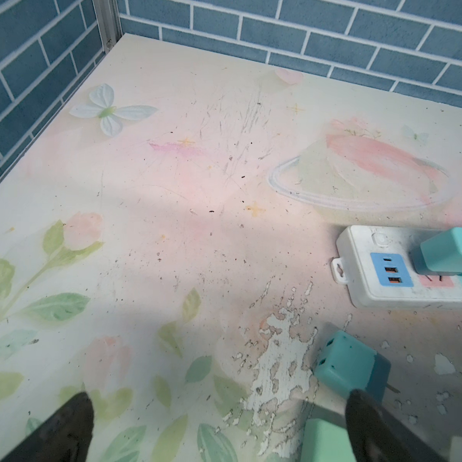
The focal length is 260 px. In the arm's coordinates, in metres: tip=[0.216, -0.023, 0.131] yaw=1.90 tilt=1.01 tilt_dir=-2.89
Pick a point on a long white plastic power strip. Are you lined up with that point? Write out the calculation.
Long white plastic power strip: at (457, 293)
Going straight down, the gripper lands at: (194, 412)
Offset right in the image ≈ 0.247 m
Offset up in the image ≈ 0.089 m
Image right, in the arm's axes = (cos(yaw), sin(yaw)) = (cos(1.90), sin(1.90)) = (-0.323, 0.946)
Image up, in the arm's axes = (-sin(yaw), cos(yaw)) = (-0.946, -0.323)
Move = offset right × image right + offset up × image up = 0.247 × (-0.323, 0.946) + 0.089 × (-0.946, -0.323) = (-0.164, 0.205) m
Goal = tip + move = (0.216, -0.023) + (-0.164, 0.205) = (0.052, 0.182) m
Distance to move = √((-0.164)² + 0.205²) = 0.263 m
Lined up (within 0.02 m)? 0.263 ≥ 0.02, so no
